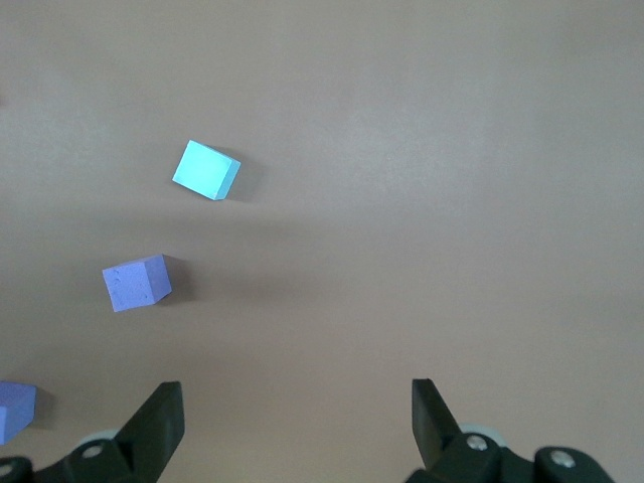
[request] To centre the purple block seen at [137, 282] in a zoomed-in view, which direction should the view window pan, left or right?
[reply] left
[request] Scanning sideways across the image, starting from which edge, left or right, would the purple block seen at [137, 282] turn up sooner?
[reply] left
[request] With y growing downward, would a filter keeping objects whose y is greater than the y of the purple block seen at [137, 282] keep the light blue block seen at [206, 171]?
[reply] no
